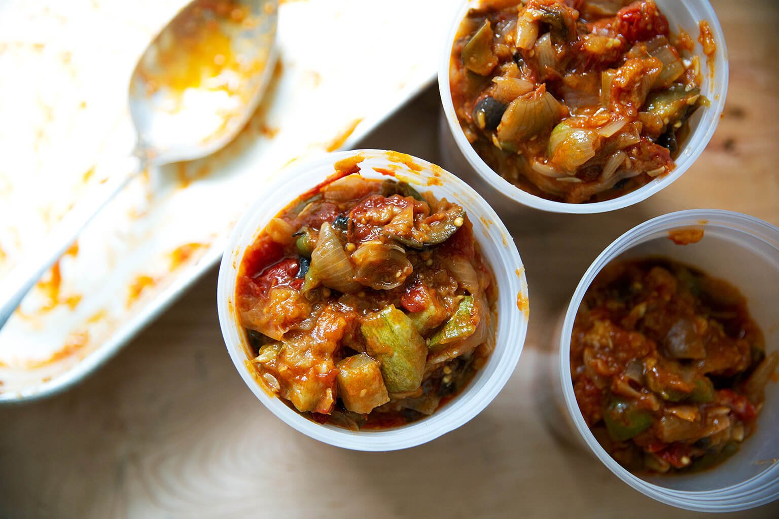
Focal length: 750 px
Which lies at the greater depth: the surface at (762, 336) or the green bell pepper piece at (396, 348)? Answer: The surface at (762, 336).
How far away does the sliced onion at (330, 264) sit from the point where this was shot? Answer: 276mm.
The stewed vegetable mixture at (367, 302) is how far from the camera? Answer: 287mm.
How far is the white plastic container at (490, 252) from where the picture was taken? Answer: 310mm.
